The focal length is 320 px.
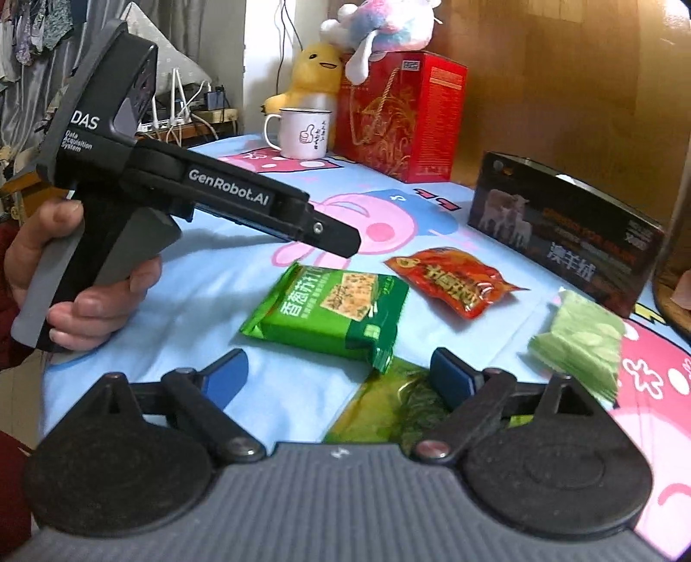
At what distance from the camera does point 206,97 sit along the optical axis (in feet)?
2.330

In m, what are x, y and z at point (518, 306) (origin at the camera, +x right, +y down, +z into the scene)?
(0.129, 0.020, 0.206)

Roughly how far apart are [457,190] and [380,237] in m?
0.227

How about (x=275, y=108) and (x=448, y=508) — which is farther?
(x=275, y=108)

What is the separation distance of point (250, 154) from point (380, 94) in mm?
245

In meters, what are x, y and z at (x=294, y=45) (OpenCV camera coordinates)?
(-0.122, -0.643, 0.710)

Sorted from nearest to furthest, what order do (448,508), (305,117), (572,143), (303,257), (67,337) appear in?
1. (448,508)
2. (67,337)
3. (303,257)
4. (572,143)
5. (305,117)

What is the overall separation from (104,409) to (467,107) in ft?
1.865

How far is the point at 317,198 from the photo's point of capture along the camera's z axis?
354 millimetres

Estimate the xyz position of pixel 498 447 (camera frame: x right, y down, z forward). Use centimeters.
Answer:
(3.2, 3.4, 5.2)

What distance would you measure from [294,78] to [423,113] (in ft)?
0.926

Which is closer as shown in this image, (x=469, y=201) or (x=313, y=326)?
(x=313, y=326)

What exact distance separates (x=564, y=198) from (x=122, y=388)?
12.63 inches

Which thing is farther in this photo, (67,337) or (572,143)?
(572,143)

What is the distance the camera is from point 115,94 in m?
0.097

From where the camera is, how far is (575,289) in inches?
9.09

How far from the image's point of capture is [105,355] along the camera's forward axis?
0.149 metres

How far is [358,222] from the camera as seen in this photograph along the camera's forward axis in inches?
11.99

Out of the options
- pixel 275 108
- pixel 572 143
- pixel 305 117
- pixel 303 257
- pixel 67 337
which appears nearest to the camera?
pixel 67 337

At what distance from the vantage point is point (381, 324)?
0.153 meters

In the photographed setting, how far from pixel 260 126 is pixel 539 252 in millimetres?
765

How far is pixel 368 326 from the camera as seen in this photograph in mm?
151

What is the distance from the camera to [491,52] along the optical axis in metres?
0.369
